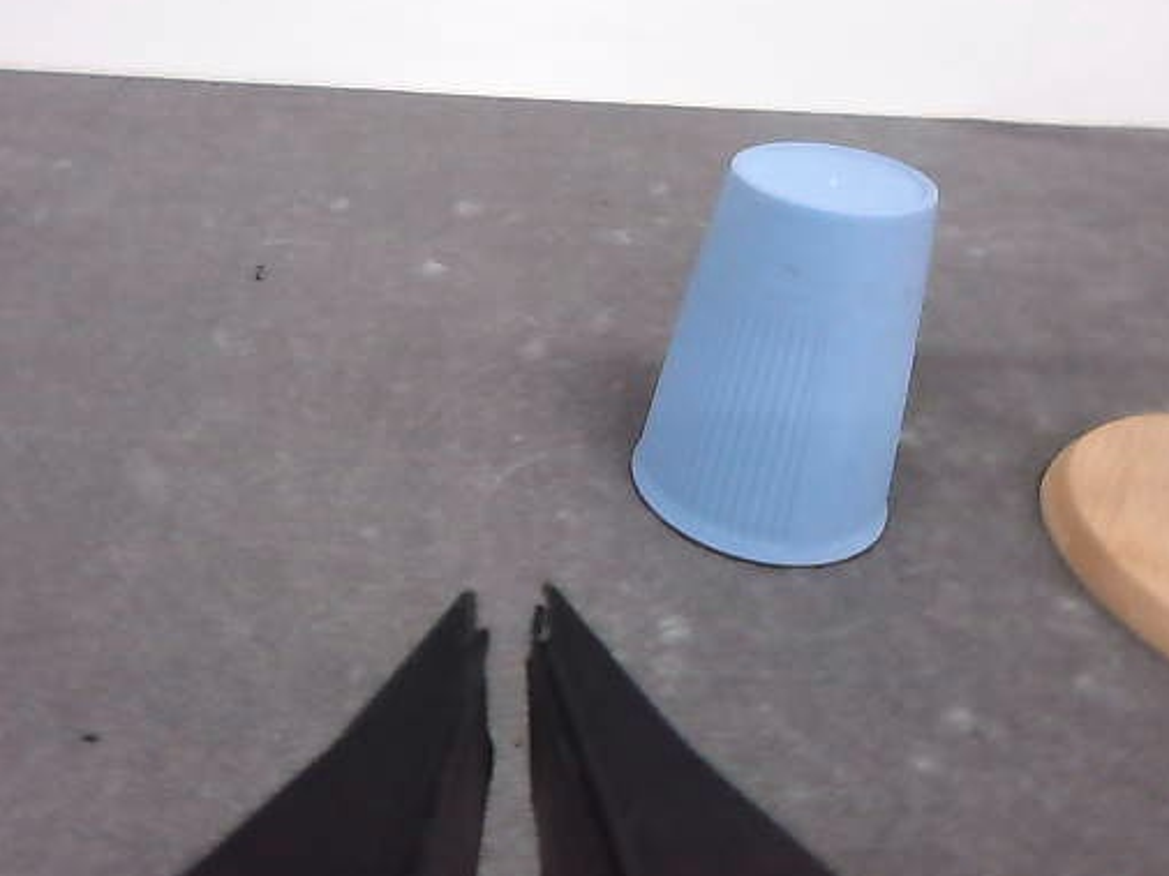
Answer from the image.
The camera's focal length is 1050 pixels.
From the lens, the upturned cup at <791, 359> is about 0.30 metres away.
The object referred to as the upturned cup at <791, 359> is roughly 0.13 metres long.
For the upturned cup at <791, 359>, the width is 0.07 metres.
